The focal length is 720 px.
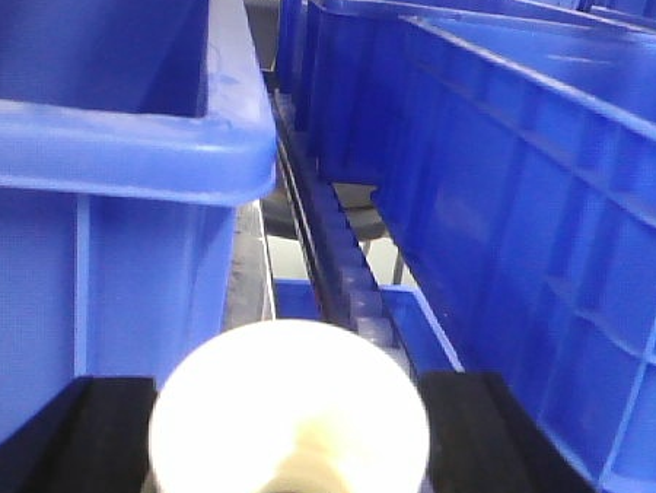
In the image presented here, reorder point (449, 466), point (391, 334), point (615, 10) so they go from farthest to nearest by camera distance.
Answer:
point (615, 10) > point (391, 334) > point (449, 466)

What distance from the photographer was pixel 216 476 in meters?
0.089

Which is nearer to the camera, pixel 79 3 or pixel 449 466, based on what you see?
pixel 449 466

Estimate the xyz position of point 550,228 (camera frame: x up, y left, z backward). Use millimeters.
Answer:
(8, -97, -326)

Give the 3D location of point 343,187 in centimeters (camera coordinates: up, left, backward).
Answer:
(5.4, -1.4, -65.8)

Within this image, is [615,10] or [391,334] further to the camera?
[615,10]

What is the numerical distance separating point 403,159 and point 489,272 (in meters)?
0.178

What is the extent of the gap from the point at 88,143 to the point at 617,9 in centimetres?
106.6

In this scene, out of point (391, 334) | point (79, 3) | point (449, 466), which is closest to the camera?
point (449, 466)

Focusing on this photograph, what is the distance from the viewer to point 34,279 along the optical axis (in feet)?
0.584

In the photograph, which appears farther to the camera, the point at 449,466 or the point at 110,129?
the point at 110,129

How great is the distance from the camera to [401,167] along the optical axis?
1.810ft

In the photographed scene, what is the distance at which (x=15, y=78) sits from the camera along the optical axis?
1.799ft

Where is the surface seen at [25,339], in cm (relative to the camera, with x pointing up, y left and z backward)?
(-2.5, 8.0, -18.7)

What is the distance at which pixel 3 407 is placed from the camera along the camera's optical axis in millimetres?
197

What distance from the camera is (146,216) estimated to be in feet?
0.564

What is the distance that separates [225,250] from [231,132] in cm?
4.0

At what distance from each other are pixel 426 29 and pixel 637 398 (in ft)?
0.962

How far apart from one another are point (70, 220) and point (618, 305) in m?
0.208

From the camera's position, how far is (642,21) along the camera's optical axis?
0.996 meters

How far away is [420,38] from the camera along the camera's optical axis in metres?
0.501

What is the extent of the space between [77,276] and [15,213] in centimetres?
2.2

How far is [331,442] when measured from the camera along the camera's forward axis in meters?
0.096
